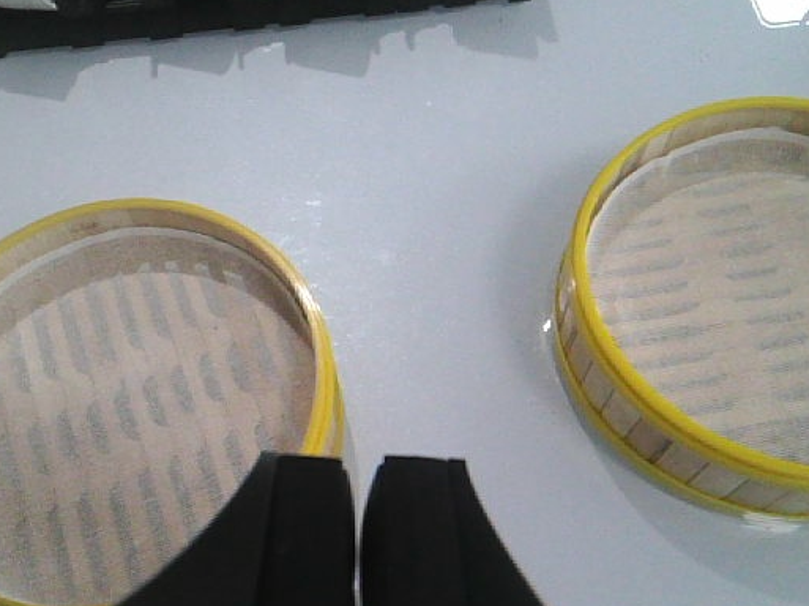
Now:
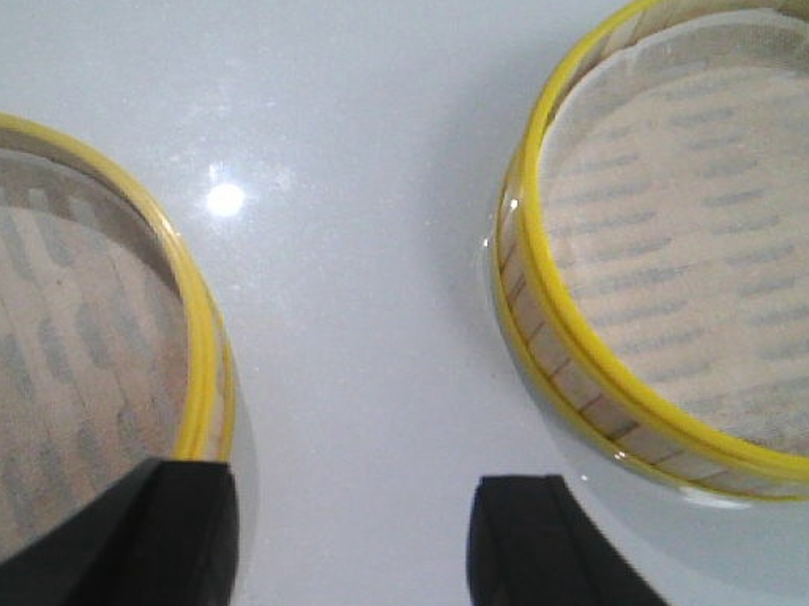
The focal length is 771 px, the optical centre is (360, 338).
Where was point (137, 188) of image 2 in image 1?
[281, 255]
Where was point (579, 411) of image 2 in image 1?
[624, 438]
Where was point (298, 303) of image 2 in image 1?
[395, 352]
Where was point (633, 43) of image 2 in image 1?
[665, 153]
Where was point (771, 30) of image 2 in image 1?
[781, 144]
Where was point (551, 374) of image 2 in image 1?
[600, 408]
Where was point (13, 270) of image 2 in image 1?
[182, 318]
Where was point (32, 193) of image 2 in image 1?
[198, 263]
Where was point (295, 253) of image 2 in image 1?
[393, 313]
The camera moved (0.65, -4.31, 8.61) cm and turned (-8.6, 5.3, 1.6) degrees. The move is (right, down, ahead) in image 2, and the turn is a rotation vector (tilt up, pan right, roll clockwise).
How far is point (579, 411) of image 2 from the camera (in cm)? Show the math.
In image 1: (624, 438)
Lens distortion: small
Corrected for the turn = (624, 438) rotated by (8.6, -5.3, -1.6) degrees = (546, 314)
Disparity in y = 314 − 411 = -97 px
Pixels from centre = 314 − 338 = -24 px
Depth = (focal length × move down − pixels from centre × move ahead) / disparity = (771 × (-4.31) − (-24) × 8.61) / (-97) = (-3323.01 − (-206.64)) / (-97) = -3116.37 / (-97) = 32.1 cm
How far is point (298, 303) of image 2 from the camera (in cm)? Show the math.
In image 1: (395, 352)
Lens distortion: small
Corrected for the turn = (395, 352) rotated by (8.6, -5.3, -1.6) degrees = (322, 236)
Disparity in y = 236 − 303 = -67 px
Pixels from centre = 236 − 338 = -102 px
Depth = (focal length × move down − pixels from centre × move ahead) / disparity = (771 × (-4.31) − (-102) × 8.61) / (-67) = (-3323.01 − (-878.22)) / (-67) = -2444.79 / (-67) = 36.5 cm
